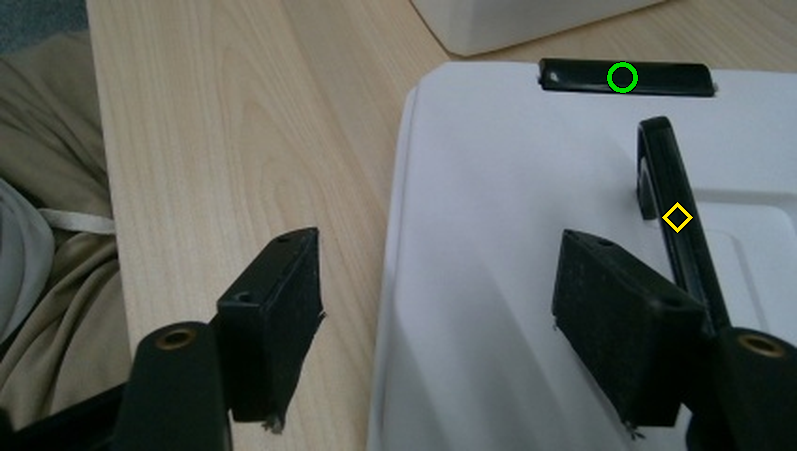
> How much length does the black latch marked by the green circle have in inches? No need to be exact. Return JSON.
{"value_in": 3}
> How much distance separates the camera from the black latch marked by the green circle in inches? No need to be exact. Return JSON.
{"value_in": 6}
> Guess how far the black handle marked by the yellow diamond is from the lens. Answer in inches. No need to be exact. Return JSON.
{"value_in": 4}
